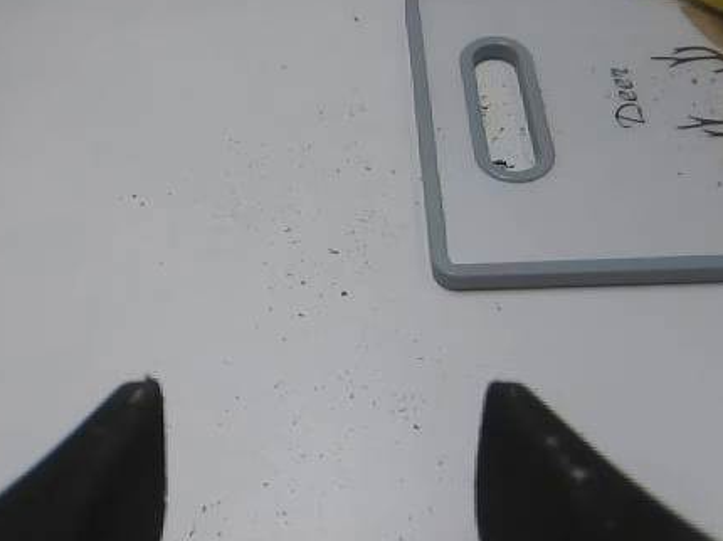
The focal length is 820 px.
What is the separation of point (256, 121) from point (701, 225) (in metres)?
0.235

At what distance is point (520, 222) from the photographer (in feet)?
1.331

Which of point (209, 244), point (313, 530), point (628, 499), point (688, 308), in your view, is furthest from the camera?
point (209, 244)

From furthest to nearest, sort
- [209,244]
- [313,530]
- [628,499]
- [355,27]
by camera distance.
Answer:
[355,27], [209,244], [313,530], [628,499]

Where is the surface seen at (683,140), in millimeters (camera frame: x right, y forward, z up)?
(163, 431, 67)

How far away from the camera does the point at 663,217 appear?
15.93 inches

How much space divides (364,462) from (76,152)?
240 mm

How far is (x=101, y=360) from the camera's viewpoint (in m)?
0.375

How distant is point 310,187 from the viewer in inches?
16.97

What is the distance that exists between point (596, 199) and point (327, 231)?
0.132 metres

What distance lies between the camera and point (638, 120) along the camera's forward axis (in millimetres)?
441

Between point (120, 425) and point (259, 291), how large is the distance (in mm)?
296

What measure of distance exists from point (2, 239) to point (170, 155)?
3.86 inches

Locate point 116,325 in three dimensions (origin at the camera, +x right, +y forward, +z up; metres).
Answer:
(-0.116, 0.386, -0.026)

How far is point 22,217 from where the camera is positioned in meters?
0.425

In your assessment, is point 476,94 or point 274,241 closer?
point 274,241

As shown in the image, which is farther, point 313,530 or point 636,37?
point 636,37

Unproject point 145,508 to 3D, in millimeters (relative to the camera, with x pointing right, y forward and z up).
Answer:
(-28, 107, -31)

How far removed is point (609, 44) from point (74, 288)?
322 mm

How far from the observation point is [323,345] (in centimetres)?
37.7

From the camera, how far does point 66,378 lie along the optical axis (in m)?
0.371

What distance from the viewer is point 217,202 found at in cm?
42.7

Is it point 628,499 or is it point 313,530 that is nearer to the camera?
point 628,499
